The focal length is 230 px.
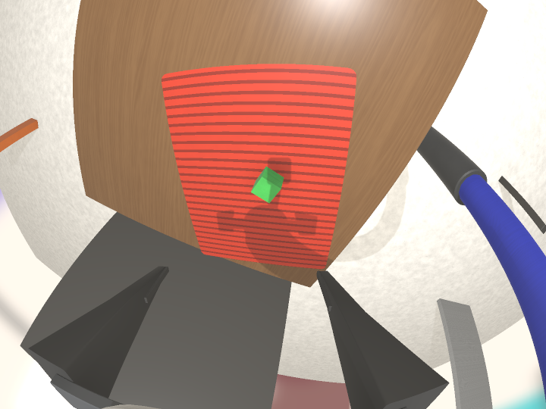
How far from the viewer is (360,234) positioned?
1332 millimetres

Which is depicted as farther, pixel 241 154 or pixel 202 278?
pixel 202 278

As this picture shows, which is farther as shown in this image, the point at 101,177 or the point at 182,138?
the point at 101,177

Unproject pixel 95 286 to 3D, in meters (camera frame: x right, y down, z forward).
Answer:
(-0.597, 0.276, 0.593)

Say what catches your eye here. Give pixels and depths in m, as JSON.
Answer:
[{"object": "cube", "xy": [268, 185], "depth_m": 0.416}]

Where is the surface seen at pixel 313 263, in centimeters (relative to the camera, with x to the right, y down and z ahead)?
(10.5, 15.4, 58.6)

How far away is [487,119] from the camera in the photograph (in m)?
0.765

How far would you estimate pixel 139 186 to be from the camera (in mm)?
527

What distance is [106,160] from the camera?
0.496 meters

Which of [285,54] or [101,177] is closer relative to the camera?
[285,54]

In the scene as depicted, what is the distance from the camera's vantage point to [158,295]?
67.6 cm

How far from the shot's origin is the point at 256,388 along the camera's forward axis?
0.552 meters

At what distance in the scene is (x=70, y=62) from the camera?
0.890 meters

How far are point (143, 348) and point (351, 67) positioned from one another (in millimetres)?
845

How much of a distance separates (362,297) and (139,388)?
172.5 centimetres

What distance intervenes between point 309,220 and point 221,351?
495 millimetres

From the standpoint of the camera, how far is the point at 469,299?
5.304 ft

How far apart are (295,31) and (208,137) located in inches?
9.75
